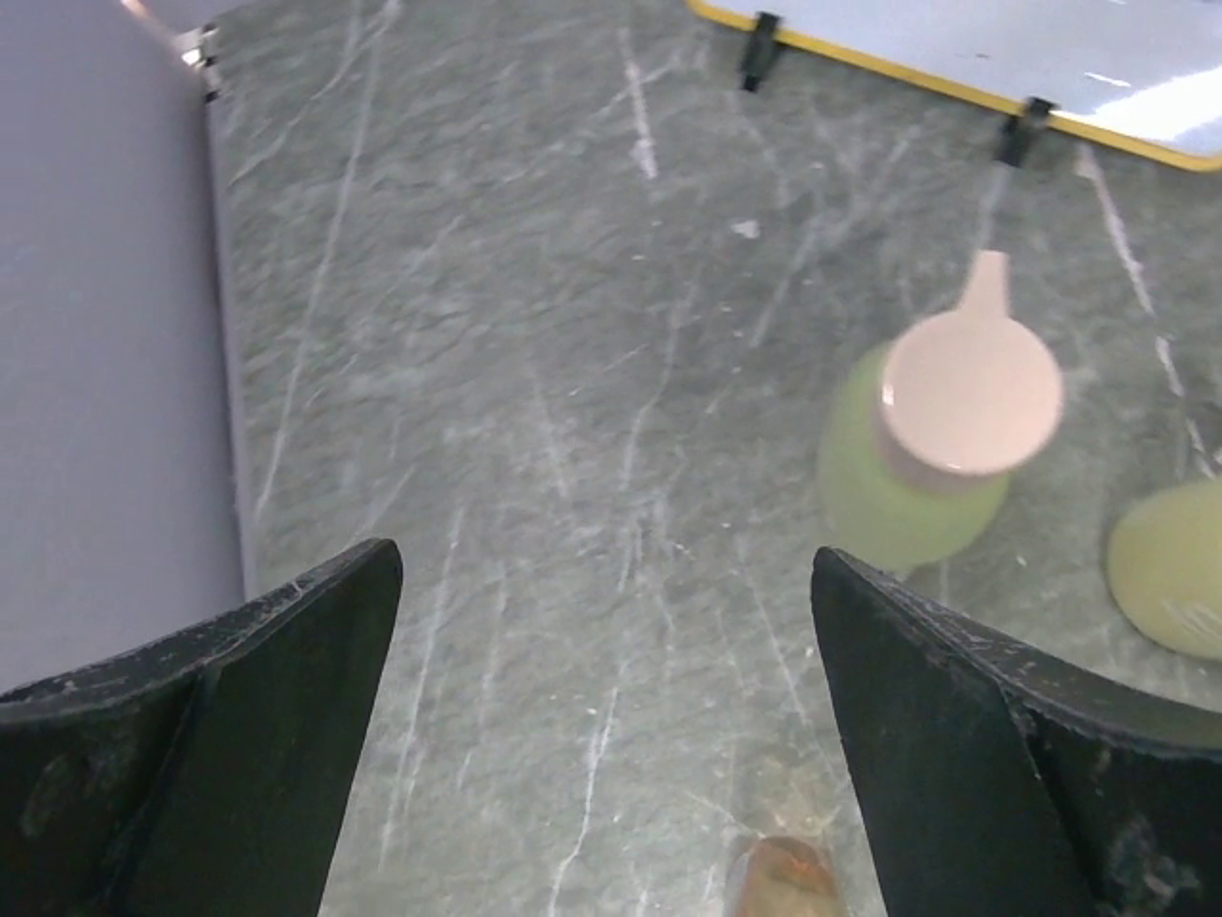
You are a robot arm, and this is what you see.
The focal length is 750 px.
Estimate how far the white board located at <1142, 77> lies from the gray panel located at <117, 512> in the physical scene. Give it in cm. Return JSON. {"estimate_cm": 56.1}
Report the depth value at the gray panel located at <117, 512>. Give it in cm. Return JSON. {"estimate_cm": 39.8}
